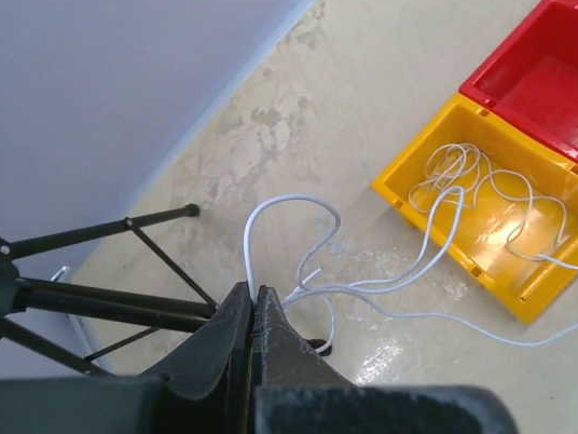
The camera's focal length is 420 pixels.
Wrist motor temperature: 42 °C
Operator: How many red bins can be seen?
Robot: There is one red bin, partly in view.
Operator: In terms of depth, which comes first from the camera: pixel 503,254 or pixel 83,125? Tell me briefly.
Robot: Of pixel 503,254 and pixel 83,125, the camera is closer to pixel 503,254.
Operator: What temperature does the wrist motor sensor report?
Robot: The wrist motor sensor reports 42 °C.
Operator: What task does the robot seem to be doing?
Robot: It seems to be handling a white cord, perhaps to put it into a bin.
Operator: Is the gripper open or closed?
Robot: Closed
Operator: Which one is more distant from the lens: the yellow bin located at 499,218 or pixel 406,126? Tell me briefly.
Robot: For the yellow bin located at 499,218 versus pixel 406,126, the deeper object is pixel 406,126.
